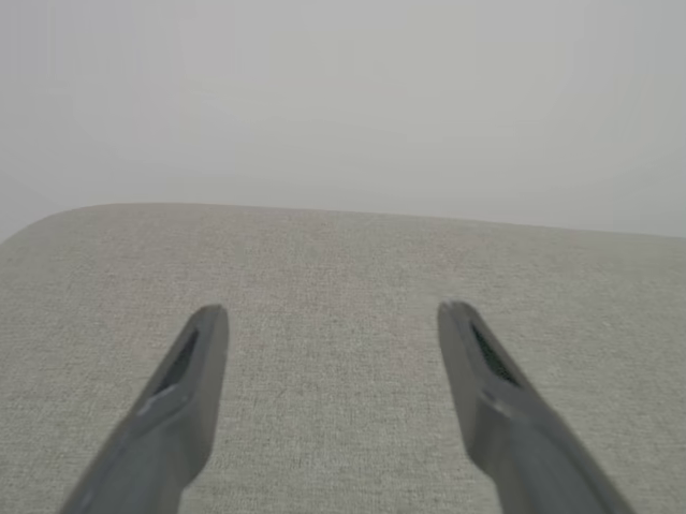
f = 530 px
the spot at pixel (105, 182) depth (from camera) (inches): 25.0
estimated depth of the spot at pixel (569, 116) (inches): 23.8
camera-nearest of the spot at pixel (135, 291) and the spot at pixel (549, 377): spot at pixel (549, 377)
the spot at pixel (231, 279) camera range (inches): 15.0
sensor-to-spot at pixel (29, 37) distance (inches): 21.5
